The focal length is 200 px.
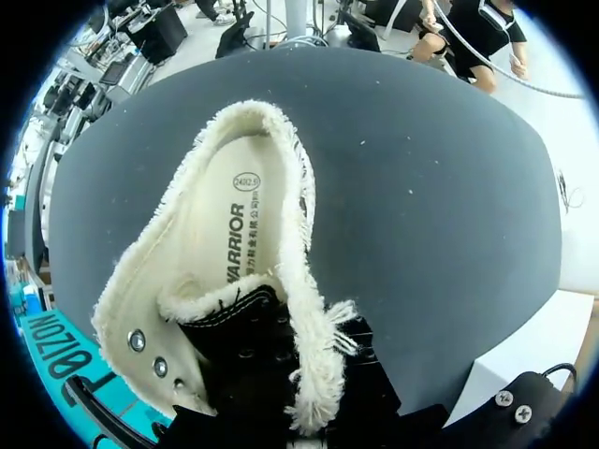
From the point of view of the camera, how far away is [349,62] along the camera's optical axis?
0.144m

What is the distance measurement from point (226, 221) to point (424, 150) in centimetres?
16.5

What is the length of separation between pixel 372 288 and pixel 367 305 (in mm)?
13

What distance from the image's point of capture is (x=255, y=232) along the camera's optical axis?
106 mm

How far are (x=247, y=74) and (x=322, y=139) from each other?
0.108 metres

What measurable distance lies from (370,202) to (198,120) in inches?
6.40

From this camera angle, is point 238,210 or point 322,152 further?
point 322,152

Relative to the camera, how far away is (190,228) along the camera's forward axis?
0.324 ft

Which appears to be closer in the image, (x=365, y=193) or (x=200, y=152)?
(x=200, y=152)

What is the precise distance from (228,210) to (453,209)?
17.6 cm

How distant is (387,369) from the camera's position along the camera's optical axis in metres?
0.129

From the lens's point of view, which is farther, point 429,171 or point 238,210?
point 429,171

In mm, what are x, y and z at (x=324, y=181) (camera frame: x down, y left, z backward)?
(-34, -14, -137)

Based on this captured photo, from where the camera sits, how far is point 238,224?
0.107m

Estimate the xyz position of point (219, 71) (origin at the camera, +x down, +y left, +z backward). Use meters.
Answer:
(-0.166, 0.089, -0.143)

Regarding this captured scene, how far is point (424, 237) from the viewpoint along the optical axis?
0.443 ft

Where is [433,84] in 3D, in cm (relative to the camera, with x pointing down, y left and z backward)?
(-16.9, -15.0, -14.5)

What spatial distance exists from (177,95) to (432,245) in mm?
286

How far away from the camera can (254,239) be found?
0.349 feet

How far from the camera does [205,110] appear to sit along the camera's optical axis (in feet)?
0.460

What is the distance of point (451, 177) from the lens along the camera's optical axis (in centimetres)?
13.8
